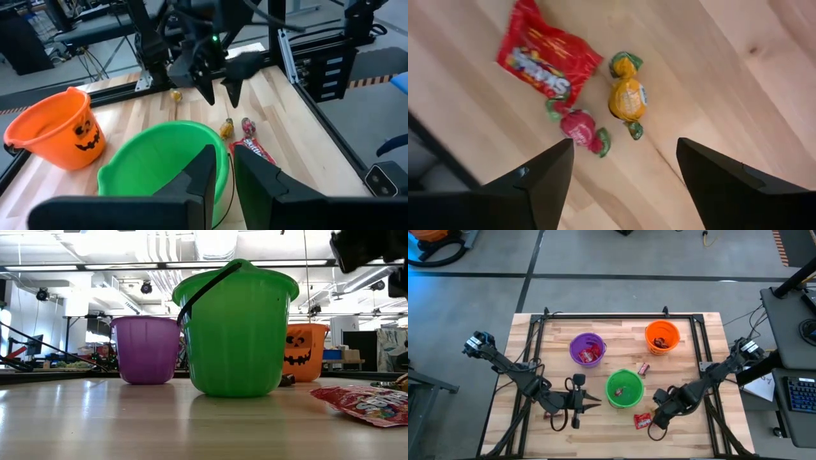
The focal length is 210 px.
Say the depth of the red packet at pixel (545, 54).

16.1 cm

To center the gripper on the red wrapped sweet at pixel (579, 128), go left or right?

left

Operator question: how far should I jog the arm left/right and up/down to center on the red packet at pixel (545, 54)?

left: 6.2 cm and up: 4.2 cm

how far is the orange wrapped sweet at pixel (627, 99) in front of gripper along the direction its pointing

4.7 cm

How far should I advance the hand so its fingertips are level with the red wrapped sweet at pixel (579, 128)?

5.4 cm

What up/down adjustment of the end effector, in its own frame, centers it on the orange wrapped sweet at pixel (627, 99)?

up: 1.3 cm

